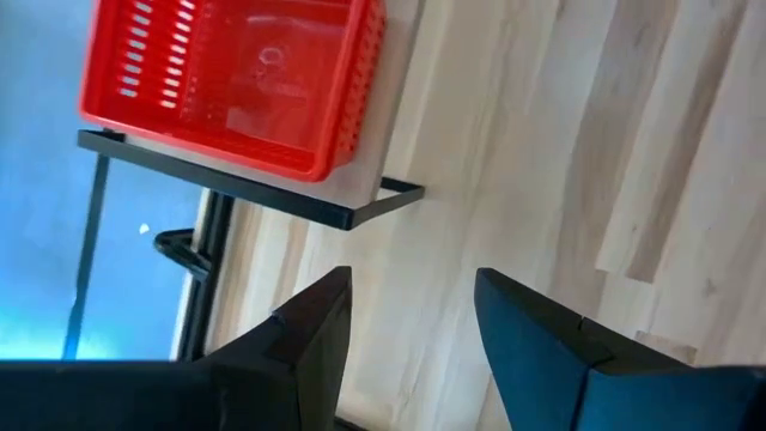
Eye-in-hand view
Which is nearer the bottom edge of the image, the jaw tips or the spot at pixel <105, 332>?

The spot at pixel <105, 332> is nearer the bottom of the image than the jaw tips.

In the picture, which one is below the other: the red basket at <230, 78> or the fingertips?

In the picture, the fingertips are below the red basket at <230, 78>.

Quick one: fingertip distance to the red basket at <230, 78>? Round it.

That's about 21 centimetres.

